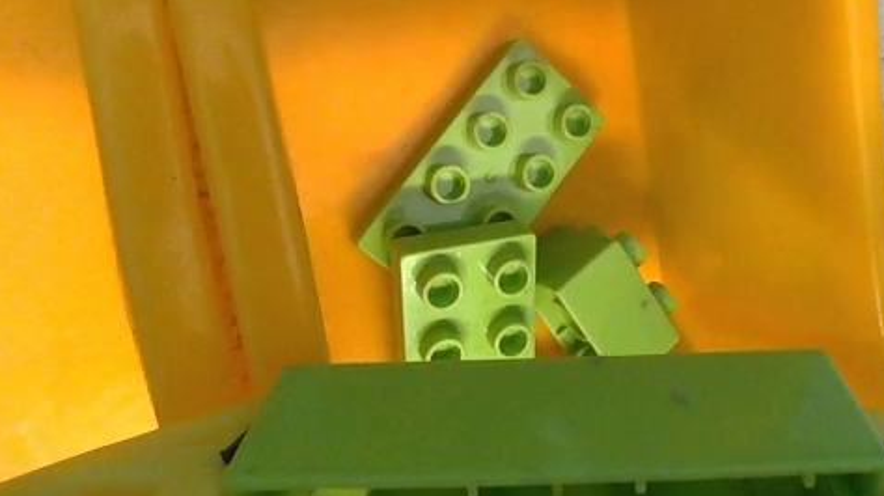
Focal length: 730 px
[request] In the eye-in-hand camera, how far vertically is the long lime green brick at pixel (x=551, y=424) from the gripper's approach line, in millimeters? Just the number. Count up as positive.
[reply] +16
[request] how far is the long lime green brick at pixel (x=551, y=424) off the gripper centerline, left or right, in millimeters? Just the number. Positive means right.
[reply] -1
